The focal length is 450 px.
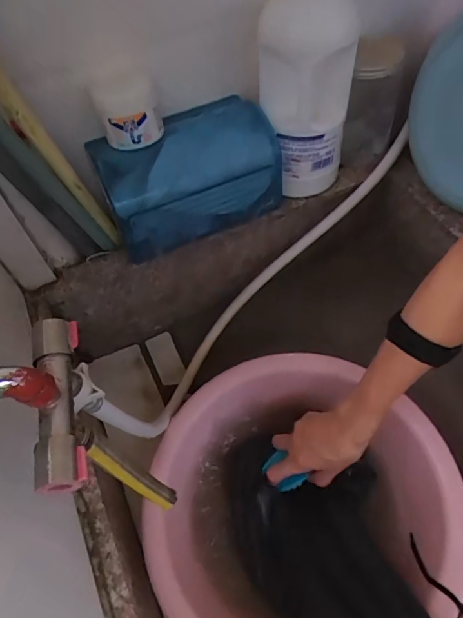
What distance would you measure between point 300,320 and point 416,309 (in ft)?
1.089

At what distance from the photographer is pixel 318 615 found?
1.561 ft

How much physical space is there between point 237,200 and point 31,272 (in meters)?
0.267

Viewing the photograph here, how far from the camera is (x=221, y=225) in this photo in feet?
1.893

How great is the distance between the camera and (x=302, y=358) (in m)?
0.581

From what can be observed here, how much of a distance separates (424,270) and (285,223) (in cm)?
23.6

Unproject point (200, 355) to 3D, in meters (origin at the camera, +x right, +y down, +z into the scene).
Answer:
(-0.048, 0.073, 0.701)

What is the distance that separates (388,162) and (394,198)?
5.2cm

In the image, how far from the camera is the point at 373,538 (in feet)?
1.721

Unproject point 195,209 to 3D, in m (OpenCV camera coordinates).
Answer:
(-0.044, -0.121, 0.548)

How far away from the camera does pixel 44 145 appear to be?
0.468 metres

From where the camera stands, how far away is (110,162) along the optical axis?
516 millimetres

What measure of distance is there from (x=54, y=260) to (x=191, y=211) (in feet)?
0.620

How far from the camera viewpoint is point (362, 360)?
759 millimetres

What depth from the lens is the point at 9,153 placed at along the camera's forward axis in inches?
17.17

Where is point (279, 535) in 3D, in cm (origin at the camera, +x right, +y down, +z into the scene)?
(5.7, 26.8, 52.9)

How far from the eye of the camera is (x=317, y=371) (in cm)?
57.2

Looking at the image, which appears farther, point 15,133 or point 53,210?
point 53,210

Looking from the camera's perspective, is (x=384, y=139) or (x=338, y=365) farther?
(x=384, y=139)

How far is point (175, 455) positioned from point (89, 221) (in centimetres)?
31.4

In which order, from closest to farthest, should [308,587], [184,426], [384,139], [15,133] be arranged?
1. [15,133]
2. [308,587]
3. [184,426]
4. [384,139]

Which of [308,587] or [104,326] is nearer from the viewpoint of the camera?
[308,587]

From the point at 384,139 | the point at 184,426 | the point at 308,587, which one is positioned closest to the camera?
the point at 308,587
